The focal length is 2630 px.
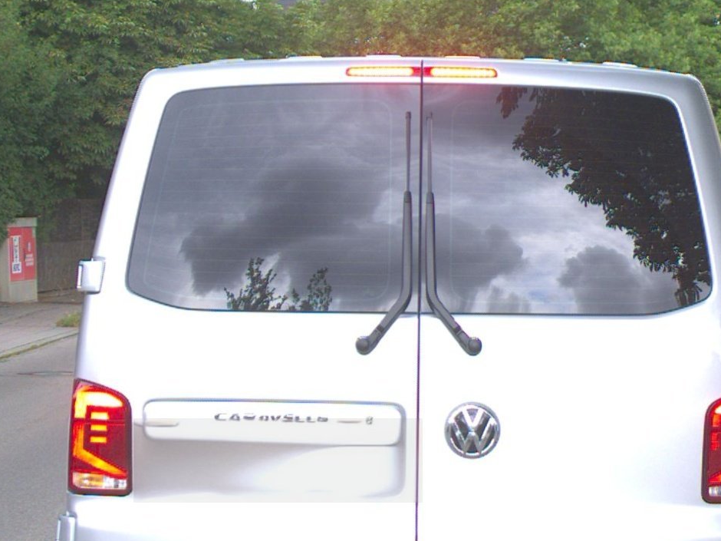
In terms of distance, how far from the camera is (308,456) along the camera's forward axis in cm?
640

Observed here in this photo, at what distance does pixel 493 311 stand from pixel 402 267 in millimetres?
249

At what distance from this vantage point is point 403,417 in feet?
21.0

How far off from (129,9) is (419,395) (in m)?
44.3

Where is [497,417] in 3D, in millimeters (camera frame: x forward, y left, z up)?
(6386, -333, -356)

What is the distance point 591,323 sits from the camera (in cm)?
637

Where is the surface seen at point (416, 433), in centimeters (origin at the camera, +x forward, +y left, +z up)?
(635, -14, -39)

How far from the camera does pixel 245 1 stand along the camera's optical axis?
52.7 meters

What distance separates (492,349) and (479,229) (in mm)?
294

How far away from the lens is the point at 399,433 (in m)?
6.39

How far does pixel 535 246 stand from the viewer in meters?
6.45

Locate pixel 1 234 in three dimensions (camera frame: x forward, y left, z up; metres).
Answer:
(46.25, 6.31, 0.63)

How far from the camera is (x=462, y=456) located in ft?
20.5

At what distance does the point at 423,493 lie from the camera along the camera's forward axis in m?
6.33

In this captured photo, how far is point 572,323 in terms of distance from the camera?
6.42 meters
